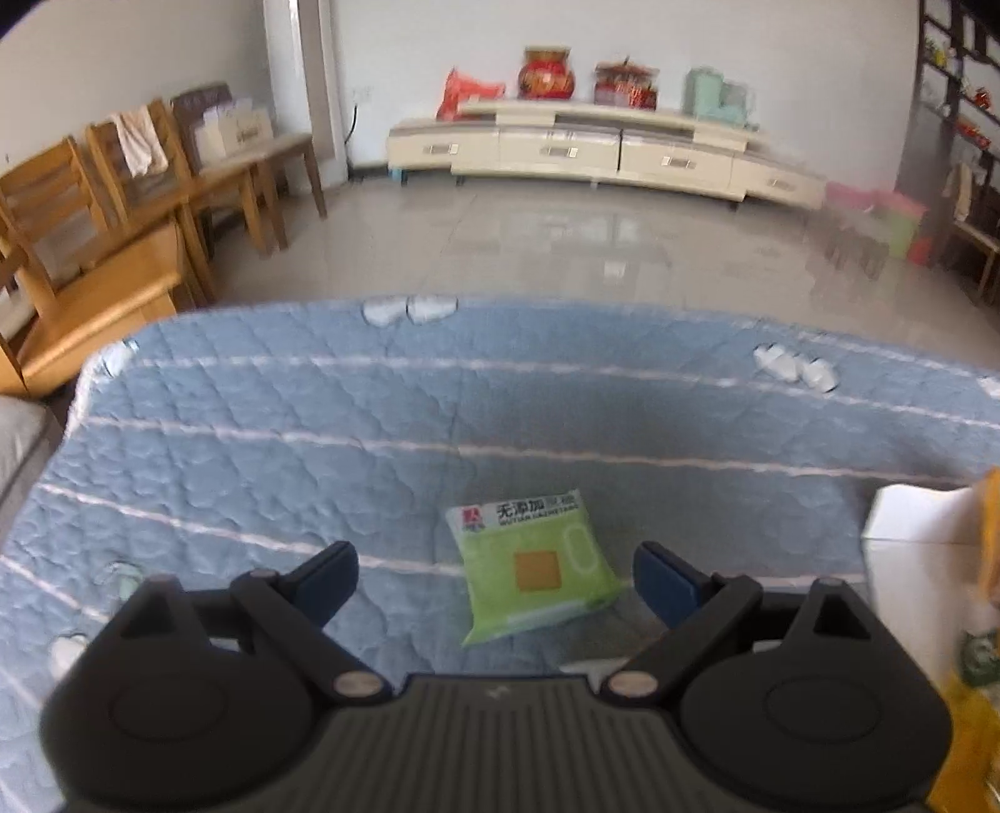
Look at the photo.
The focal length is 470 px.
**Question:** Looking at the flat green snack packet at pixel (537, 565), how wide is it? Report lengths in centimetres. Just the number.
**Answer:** 4.7

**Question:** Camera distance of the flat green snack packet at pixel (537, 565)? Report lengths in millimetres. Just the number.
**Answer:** 153

